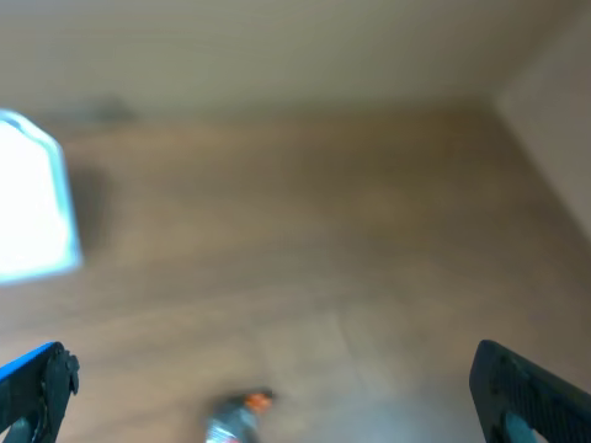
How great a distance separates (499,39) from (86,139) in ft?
2.01

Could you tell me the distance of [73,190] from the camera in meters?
0.42

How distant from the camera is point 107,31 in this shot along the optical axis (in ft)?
1.27

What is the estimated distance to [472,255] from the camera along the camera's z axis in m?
0.56

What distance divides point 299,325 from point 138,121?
12.69 inches

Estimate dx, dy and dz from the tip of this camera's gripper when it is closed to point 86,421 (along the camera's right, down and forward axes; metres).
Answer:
(-0.172, 0.137, 0.233)

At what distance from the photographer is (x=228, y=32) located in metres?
0.44

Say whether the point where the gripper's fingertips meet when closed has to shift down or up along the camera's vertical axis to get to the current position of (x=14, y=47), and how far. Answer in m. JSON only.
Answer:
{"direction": "up", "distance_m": 0.202}

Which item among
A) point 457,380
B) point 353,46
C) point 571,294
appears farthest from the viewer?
point 571,294

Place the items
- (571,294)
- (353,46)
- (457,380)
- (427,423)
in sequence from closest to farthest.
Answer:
(427,423) → (457,380) → (353,46) → (571,294)

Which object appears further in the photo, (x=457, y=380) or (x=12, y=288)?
(x=457, y=380)

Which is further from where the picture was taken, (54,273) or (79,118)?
(79,118)

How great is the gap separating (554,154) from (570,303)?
25.4 cm

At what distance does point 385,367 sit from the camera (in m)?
0.44

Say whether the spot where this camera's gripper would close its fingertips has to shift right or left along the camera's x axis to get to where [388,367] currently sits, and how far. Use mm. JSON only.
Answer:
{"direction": "right", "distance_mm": 107}

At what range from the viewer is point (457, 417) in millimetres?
437

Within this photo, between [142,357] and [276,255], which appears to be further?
[276,255]

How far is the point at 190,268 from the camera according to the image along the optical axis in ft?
1.39

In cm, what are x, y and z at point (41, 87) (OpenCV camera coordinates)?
(-27.5, -14.5, 41.4)

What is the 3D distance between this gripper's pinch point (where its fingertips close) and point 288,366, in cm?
33.2

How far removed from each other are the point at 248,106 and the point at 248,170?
105mm

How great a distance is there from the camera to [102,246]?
40.5 centimetres

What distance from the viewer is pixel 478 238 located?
1.911ft

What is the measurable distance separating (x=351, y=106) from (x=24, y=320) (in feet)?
1.71

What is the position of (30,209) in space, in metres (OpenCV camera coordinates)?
(-0.232, -0.010, 0.334)

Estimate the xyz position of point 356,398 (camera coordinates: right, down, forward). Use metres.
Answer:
(0.062, 0.182, 0.413)

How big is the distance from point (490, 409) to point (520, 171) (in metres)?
0.70
